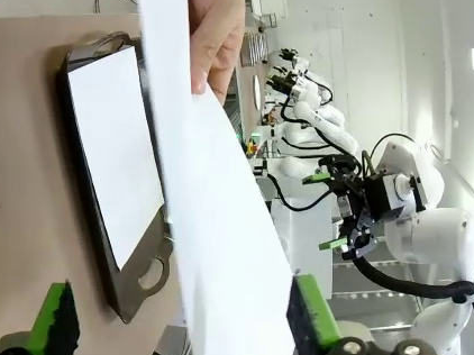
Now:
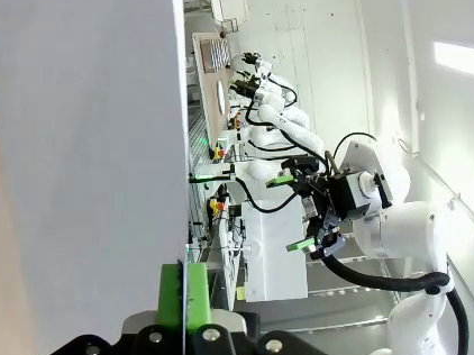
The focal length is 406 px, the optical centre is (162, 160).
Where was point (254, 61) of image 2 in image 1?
[291, 57]
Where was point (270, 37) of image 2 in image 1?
[308, 34]
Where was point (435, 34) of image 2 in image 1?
[473, 40]
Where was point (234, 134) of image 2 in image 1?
[267, 130]
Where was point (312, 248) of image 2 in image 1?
[345, 249]
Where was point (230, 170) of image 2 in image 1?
[263, 166]
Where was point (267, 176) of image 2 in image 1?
[300, 174]
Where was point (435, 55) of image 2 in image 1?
[472, 62]
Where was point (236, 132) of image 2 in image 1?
[270, 128]
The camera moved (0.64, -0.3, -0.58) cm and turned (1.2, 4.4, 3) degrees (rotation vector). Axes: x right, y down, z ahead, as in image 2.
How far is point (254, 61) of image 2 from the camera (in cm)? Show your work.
Match in image 1: (291, 57)
Lens distortion: too large to triangulate
Estimated depth ≈ 408.8 cm
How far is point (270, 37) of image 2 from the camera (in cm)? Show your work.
Match in image 1: (308, 34)
Lens distortion: too large to triangulate
Estimated depth ≈ 440.0 cm
